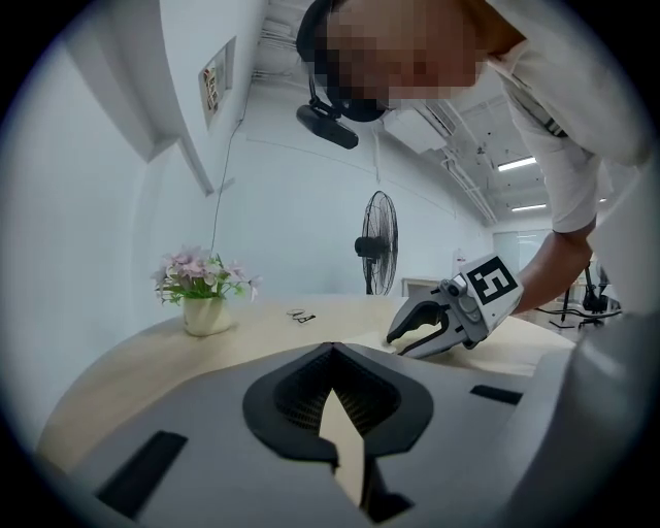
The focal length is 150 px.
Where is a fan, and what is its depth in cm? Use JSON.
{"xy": [376, 246], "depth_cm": 102.9}
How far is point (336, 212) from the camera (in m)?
1.594
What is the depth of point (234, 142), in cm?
112.2
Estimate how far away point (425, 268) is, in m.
2.251
